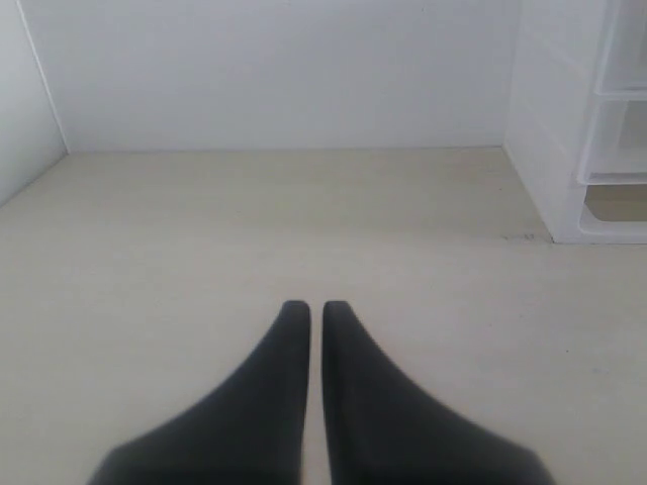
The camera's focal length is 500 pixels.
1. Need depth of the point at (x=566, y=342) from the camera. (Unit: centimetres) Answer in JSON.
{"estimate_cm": 33.0}
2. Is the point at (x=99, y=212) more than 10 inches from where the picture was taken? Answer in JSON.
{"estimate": true}
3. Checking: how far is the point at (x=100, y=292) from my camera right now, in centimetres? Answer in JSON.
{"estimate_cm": 41.3}
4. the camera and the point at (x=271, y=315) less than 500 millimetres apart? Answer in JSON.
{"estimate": true}
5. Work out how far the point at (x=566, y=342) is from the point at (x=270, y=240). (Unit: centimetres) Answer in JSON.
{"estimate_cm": 25.4}
